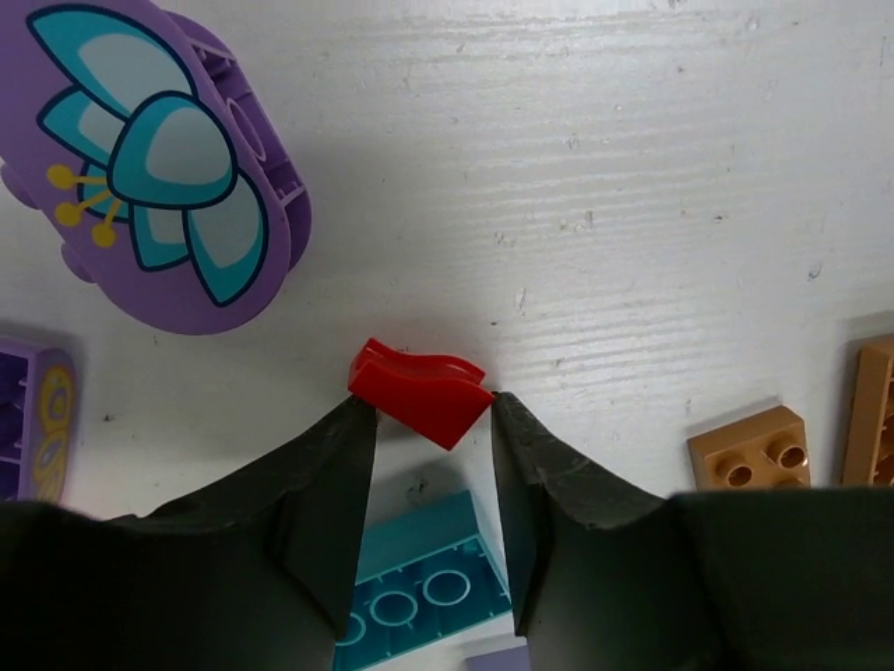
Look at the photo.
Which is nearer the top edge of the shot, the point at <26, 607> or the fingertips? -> the fingertips
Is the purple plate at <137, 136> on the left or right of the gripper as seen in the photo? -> left
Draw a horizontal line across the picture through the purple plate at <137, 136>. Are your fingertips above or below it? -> below
